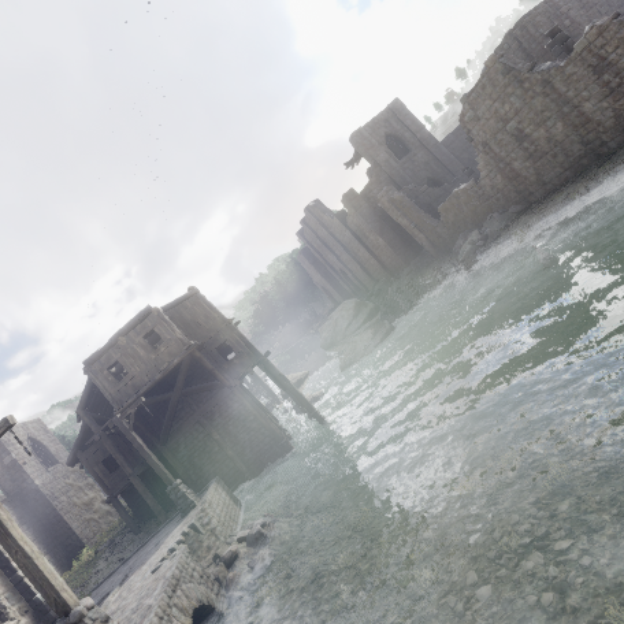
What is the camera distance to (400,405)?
16190 millimetres

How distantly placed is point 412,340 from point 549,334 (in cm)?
1285

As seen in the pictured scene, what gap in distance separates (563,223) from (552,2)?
65.6 feet

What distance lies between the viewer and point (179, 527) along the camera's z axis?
595 inches

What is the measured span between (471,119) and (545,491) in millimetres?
23848

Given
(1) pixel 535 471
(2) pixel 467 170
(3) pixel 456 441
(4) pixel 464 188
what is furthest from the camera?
(2) pixel 467 170

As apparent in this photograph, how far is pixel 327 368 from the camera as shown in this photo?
40.5 metres

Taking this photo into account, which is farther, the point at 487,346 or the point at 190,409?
the point at 190,409

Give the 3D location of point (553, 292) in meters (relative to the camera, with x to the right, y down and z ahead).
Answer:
(7.82, -0.61, 15.38)

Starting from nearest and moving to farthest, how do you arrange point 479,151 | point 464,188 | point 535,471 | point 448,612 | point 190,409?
point 448,612, point 535,471, point 190,409, point 479,151, point 464,188

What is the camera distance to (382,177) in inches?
1696

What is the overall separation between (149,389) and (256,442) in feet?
20.9

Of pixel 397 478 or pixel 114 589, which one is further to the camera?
pixel 114 589

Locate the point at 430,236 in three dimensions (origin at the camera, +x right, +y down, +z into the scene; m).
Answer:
(9.33, -6.06, 36.88)

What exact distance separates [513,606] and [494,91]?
80.0 feet

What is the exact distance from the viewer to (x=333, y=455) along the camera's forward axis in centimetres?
1662

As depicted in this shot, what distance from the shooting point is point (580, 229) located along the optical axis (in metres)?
18.8

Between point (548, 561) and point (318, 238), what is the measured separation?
51809 millimetres

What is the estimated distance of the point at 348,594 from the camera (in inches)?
311

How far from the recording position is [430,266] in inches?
1523

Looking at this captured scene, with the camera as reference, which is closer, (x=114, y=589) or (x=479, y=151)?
(x=114, y=589)

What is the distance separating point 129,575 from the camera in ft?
47.2

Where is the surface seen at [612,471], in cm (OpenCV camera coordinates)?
(419, 227, 662)
